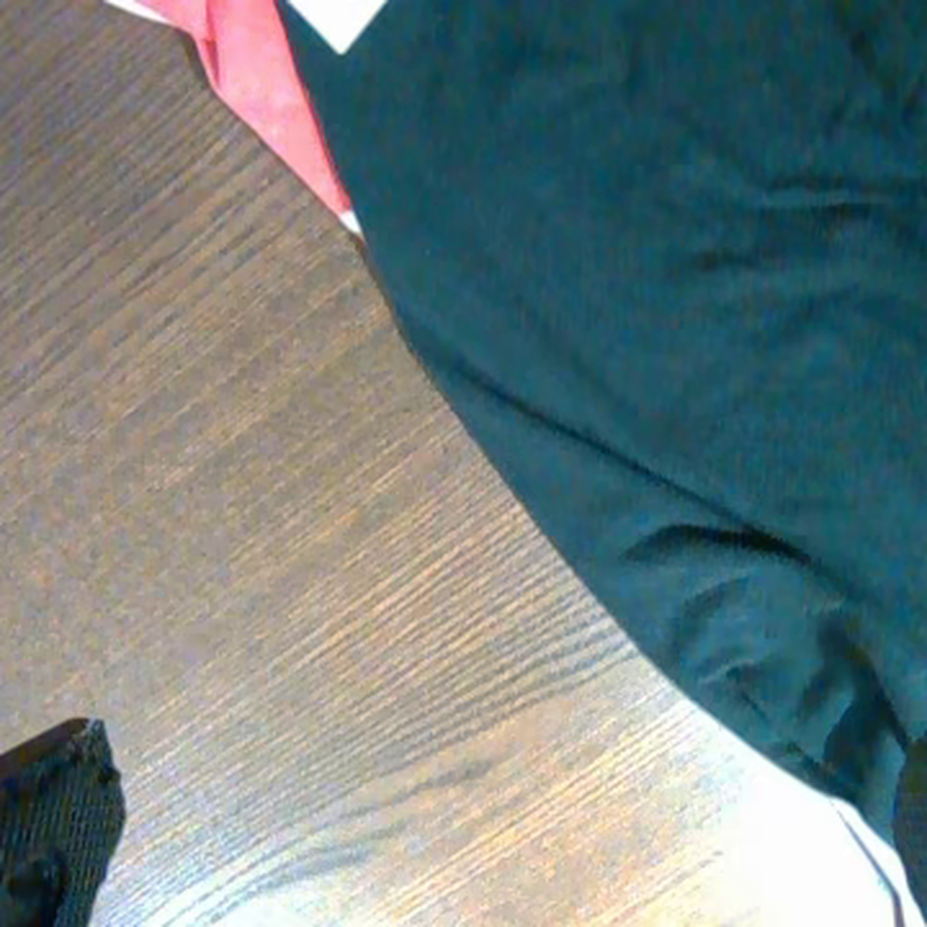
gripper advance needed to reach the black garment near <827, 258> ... 17.5 centimeters
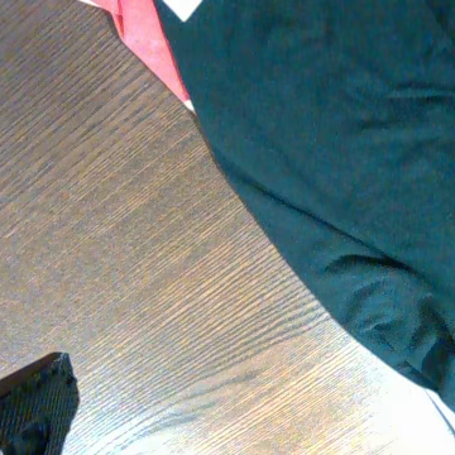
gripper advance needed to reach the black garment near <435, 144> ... 17.2 centimeters
